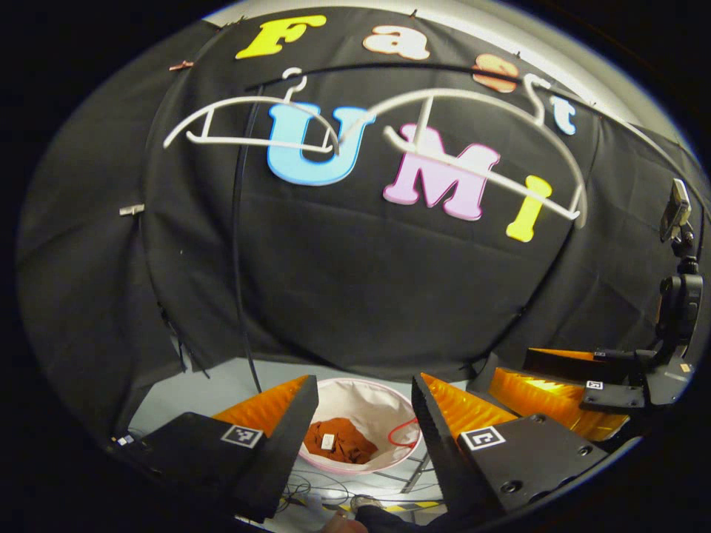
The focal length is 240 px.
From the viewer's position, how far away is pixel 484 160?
2.069 feet

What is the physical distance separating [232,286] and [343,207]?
57.9cm

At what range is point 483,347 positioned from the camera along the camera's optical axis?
1005 millimetres

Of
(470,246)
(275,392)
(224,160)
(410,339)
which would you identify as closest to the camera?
(275,392)

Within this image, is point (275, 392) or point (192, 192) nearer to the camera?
point (275, 392)

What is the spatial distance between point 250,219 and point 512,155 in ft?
3.085

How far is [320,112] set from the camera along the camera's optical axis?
22.40 inches

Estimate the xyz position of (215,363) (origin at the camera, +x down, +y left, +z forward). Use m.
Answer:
(0.565, 0.732, 0.978)

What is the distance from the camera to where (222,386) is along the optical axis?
0.885 meters

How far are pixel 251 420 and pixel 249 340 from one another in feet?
3.658

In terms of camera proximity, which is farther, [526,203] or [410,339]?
[410,339]

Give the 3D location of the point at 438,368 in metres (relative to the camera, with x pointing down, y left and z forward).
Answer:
(0.593, -0.418, 1.057)

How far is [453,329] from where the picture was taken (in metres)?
0.931

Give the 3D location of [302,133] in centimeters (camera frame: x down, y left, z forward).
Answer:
(-45.3, 16.4, 59.7)

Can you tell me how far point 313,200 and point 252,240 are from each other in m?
0.269

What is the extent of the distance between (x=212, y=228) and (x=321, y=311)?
554mm

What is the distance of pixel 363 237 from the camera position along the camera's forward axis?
2.467 feet

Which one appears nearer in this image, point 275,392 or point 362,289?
point 275,392

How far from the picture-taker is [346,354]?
1.004 m

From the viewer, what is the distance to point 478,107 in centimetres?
54.1

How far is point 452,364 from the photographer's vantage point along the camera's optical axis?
3.496ft

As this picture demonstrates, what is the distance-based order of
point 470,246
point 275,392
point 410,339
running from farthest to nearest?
point 410,339 > point 470,246 > point 275,392

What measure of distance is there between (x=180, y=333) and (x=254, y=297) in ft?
1.512
